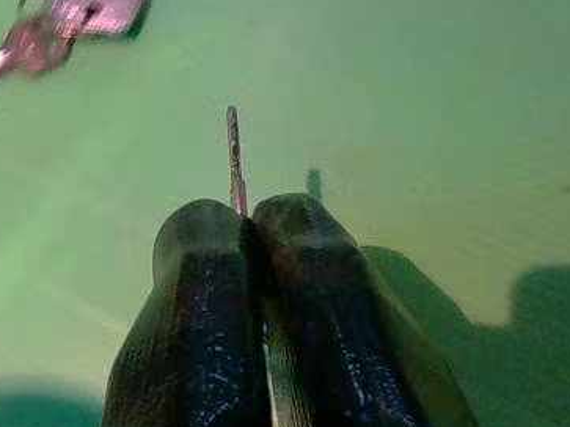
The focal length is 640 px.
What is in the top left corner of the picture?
It is a blurry pinkish, metallic-looking object with a rounded part and a blockier part, too unclear to name for sure.
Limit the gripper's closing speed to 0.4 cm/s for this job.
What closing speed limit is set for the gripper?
The gripper's closing speed is limited to 0.4 cm/s.
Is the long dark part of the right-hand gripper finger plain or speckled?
Speckled with small light flecks
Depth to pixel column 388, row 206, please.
131 mm
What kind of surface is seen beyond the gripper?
A plain, smooth-looking greenish surface
